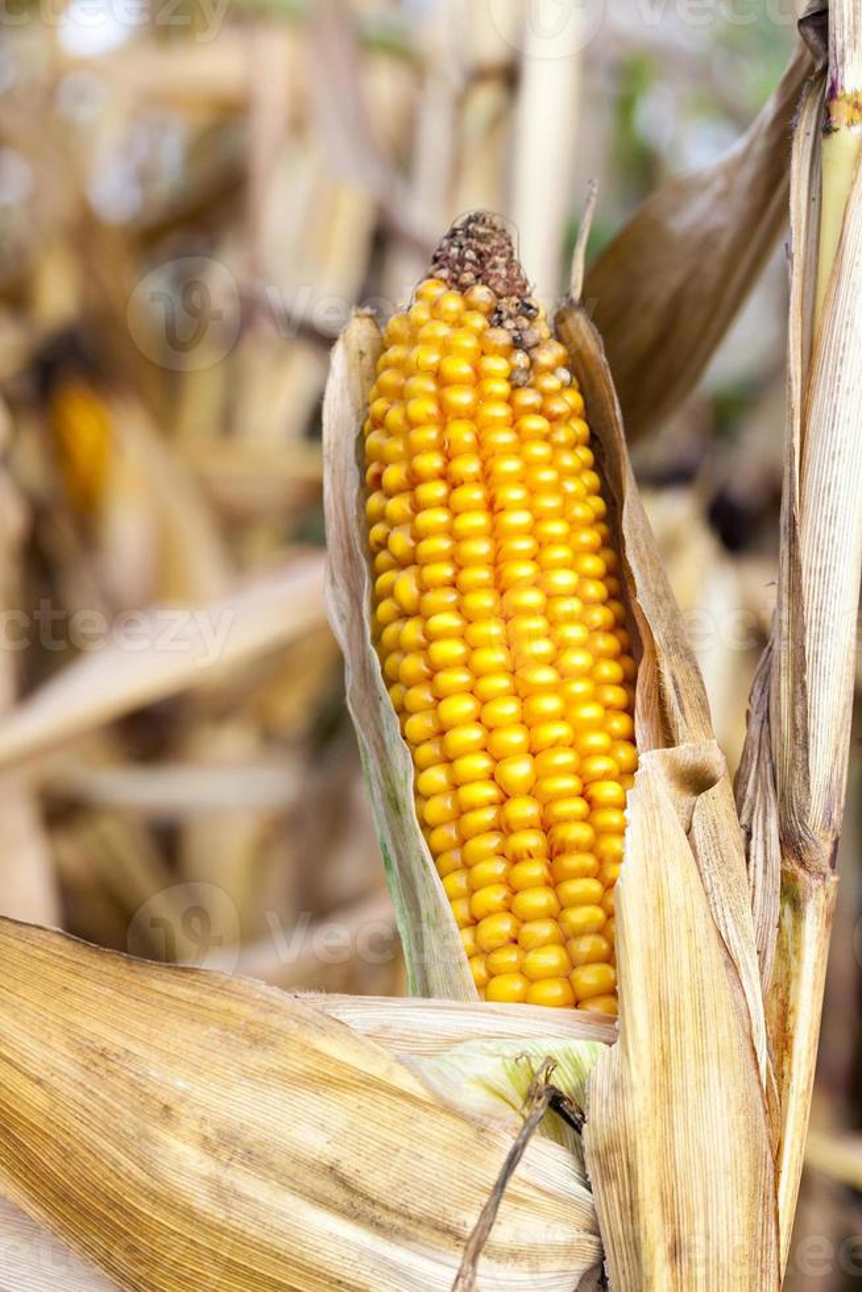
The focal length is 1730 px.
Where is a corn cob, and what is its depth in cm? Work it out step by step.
Pixel: (504, 621)
Opposite edges: (458, 226), (550, 1003)
Size in the image = √((550 − 458)² + (1003 − 226)²) = 782 px
True size ≈ 16.5 cm
Depth = focal length × true size / size in the image = 1730 × 16.5 / 782 = 36.5 cm
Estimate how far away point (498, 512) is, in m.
0.367
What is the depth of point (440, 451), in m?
0.368
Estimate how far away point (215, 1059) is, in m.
0.330
